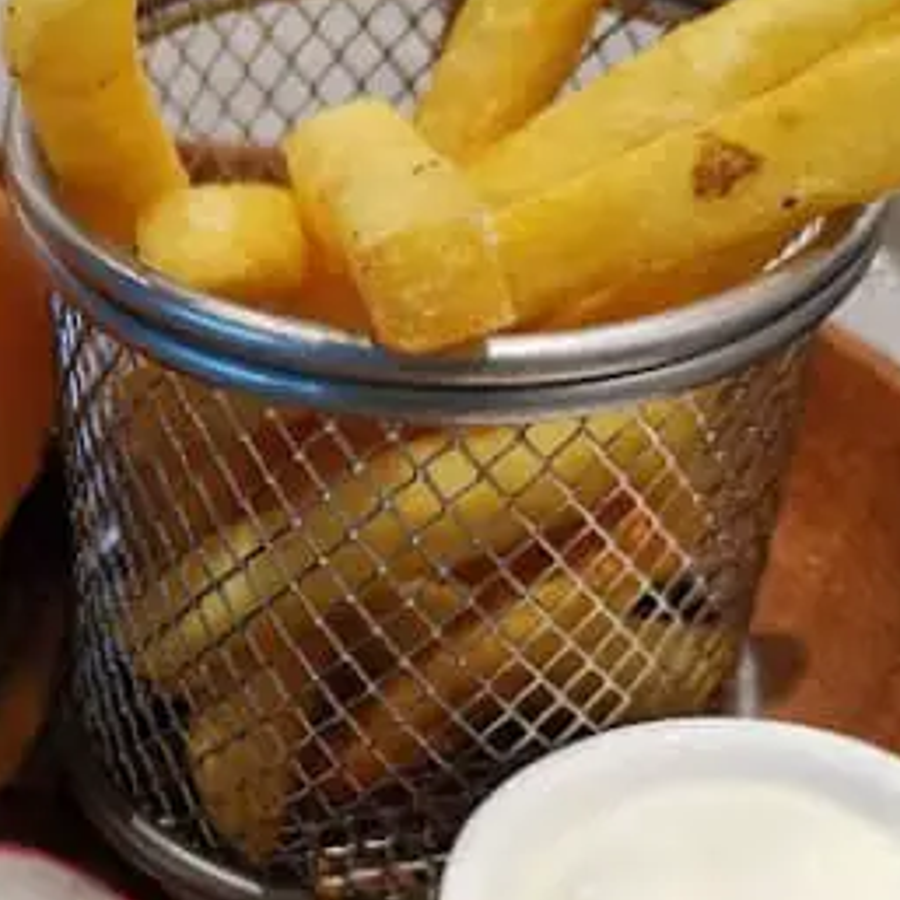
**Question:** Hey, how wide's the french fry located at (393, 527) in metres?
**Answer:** 0.014 m.

